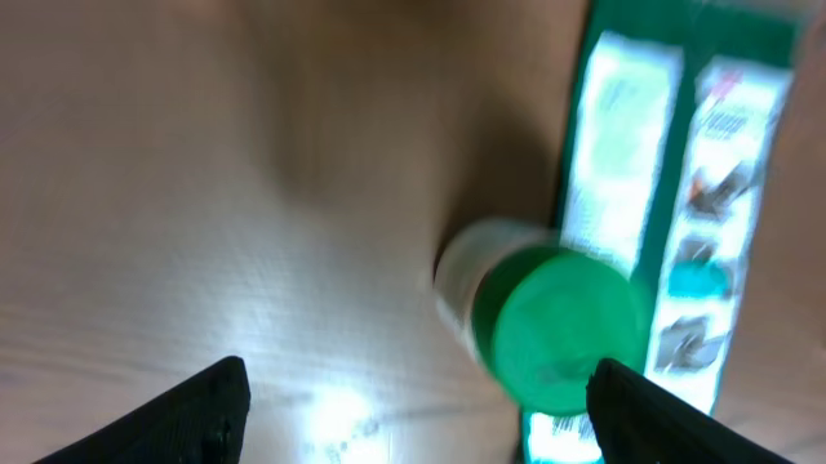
Q1. From the wrist camera view, is the packet located at (671, 193) on the gripper's left side? Answer yes or no.
A1. No.

Q2. Should the hand be moved left or right to match up with the bottle located at (555, 328)?
A2. right

Q3. How far ahead along the tool axis is the bottle located at (555, 328) from the TCP in m?
A3. 0.056

Q4. Would the packet located at (671, 193) remain out ahead of the end effector after it moves 0.08m forward? Answer yes or no.
A4. Yes.

